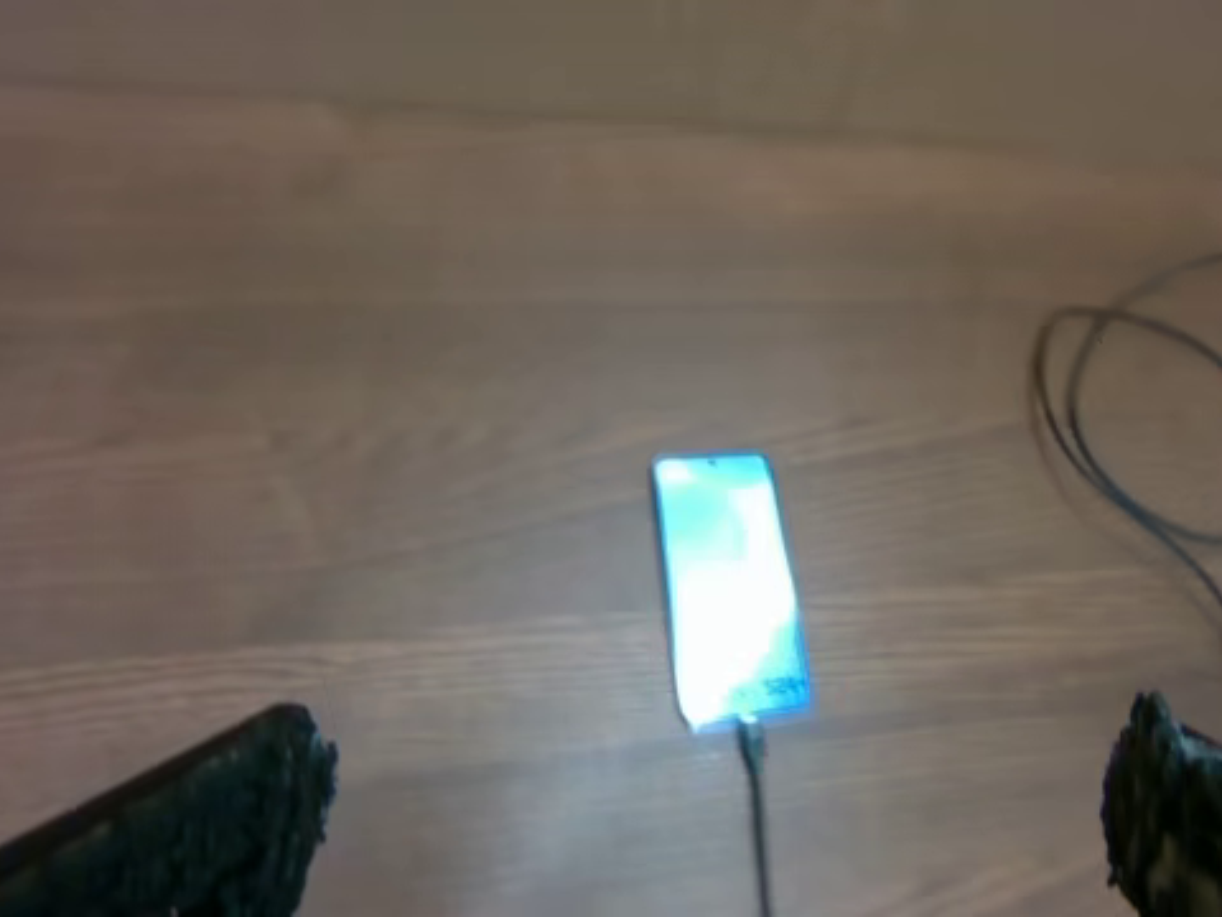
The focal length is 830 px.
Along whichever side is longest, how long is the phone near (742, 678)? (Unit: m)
My estimate is 0.161 metres.

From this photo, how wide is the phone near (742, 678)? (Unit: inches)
I'd put it at 3.0 inches.

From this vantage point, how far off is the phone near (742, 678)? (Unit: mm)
474 millimetres from the camera.

